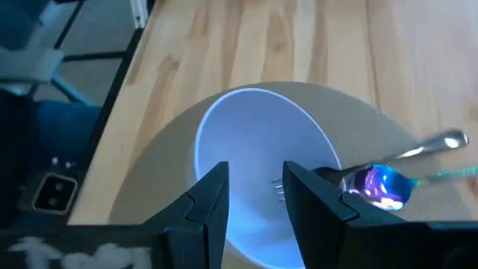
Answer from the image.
> Quick one: is the iridescent blue-purple metal spoon at pixel (382, 184) leftward of the tool tip?
No
> Quick one: depth of the iridescent blue-purple metal spoon at pixel (382, 184), in cm?
About 21.8 centimetres
> Is the target, the plain silver metal utensil at pixel (437, 143), left or right of where the fingers are?
Right
> How far should I advance the hand so its fingertips are level with the plain silver metal utensil at pixel (437, 143), in cm?
About 13.2 centimetres
